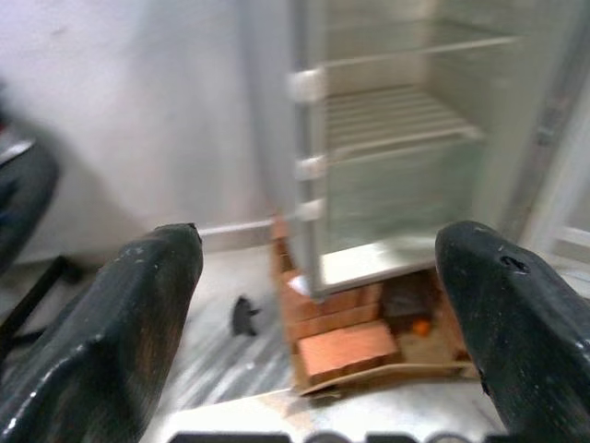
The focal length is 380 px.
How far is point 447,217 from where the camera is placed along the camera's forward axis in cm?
86.3

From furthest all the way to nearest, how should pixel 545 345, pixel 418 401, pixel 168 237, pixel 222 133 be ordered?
pixel 222 133 → pixel 418 401 → pixel 168 237 → pixel 545 345

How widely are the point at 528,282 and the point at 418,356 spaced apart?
898 mm

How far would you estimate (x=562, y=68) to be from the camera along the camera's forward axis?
52.5 centimetres

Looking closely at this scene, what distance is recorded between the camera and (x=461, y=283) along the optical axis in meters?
0.09

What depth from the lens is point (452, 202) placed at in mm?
840

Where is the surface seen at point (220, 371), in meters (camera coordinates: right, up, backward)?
(-0.183, -0.348, -0.880)

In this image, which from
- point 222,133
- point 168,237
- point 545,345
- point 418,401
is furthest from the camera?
point 222,133

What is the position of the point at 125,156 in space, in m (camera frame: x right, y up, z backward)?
(-0.442, 0.173, -0.952)

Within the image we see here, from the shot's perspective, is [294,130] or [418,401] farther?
[418,401]

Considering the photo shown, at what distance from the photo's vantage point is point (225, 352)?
916 millimetres

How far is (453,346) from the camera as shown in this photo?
0.84 m

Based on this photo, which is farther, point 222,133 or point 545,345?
point 222,133

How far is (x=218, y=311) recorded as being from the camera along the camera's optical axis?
1005mm

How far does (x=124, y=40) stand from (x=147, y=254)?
0.93m

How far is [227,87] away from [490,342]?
92.4cm

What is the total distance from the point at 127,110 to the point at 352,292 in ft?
2.24

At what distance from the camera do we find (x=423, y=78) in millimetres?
894

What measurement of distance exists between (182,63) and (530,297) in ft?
3.08

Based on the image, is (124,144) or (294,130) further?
(124,144)

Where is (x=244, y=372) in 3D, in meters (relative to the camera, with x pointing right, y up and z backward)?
(-0.126, -0.348, -0.876)

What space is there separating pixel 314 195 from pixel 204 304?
58.2 cm

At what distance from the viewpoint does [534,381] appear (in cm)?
6.4
